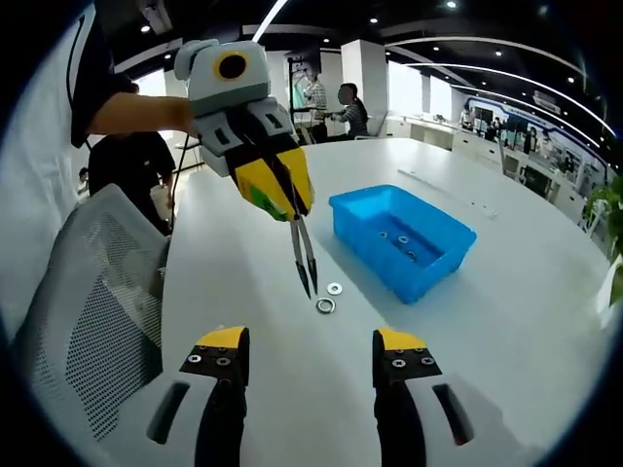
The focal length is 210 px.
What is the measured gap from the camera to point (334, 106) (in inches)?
145.03

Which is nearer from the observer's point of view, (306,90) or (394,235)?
(394,235)

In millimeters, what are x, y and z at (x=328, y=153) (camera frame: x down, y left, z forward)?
(-311, -55, 700)

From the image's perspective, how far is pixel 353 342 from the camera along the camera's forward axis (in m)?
0.162

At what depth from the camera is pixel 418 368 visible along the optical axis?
2.49 inches

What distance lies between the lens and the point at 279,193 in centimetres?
12.4

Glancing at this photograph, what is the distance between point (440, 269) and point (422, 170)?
0.475 m

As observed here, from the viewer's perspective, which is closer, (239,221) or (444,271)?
(444,271)

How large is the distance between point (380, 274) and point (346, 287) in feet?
0.136

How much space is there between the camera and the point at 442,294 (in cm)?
19.3

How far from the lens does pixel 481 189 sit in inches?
17.28

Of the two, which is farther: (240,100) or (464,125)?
(464,125)

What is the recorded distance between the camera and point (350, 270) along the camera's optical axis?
23.5cm

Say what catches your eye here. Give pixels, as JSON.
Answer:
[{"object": "tweezers", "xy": [311, 255]}]

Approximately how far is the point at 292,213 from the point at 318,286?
119mm

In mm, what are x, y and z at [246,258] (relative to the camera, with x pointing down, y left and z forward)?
(26, 88, 263)

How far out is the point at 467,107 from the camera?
10.563ft

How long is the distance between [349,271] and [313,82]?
7.937 feet
